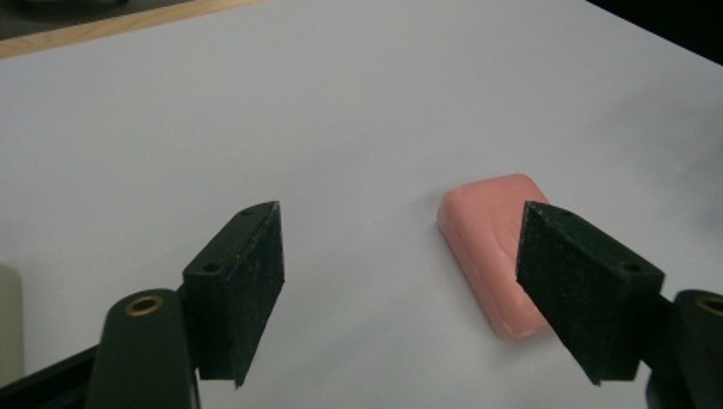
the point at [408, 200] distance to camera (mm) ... 217
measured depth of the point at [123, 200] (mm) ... 204
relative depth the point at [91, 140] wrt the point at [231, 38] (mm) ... -78
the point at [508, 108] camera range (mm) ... 276
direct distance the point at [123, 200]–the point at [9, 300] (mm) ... 67
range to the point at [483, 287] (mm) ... 170
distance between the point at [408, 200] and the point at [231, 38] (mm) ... 213
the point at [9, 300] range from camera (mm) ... 157
